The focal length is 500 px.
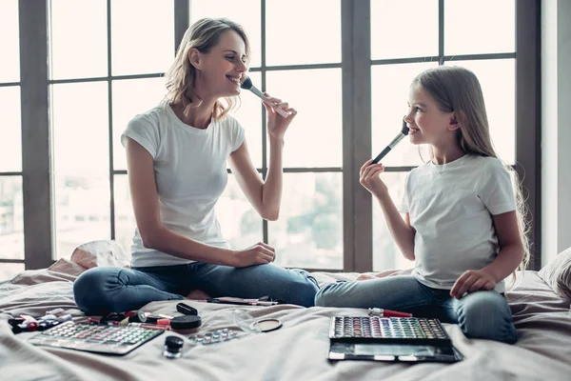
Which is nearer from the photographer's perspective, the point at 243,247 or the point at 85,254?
the point at 85,254

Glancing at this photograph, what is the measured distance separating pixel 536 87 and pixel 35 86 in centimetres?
207

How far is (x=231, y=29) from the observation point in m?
1.49

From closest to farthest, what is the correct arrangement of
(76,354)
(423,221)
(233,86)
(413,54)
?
(76,354) → (423,221) → (233,86) → (413,54)

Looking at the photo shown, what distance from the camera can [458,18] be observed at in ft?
6.10

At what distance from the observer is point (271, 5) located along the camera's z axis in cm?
202

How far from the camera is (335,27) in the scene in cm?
198

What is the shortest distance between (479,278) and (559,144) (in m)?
0.82

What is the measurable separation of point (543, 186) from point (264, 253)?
3.46 feet

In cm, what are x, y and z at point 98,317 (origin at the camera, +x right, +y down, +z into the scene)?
(-42, 28, 112)

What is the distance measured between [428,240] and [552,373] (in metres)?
0.52

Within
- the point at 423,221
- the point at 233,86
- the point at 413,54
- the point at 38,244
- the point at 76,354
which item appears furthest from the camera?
the point at 38,244

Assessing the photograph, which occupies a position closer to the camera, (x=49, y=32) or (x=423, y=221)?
(x=423, y=221)

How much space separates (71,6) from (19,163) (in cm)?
76

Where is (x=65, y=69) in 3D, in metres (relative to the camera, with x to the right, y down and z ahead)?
(-1.00, -0.55, 2.26)

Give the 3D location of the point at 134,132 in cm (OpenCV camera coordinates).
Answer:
(-41, -16, 137)

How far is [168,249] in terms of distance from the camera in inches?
52.6

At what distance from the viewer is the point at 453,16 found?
186 centimetres

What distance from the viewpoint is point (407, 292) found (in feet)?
3.99

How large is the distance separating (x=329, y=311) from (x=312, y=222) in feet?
3.19

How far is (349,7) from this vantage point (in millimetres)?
1927

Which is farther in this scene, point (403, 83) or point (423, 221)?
point (403, 83)

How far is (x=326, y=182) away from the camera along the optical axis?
6.57ft
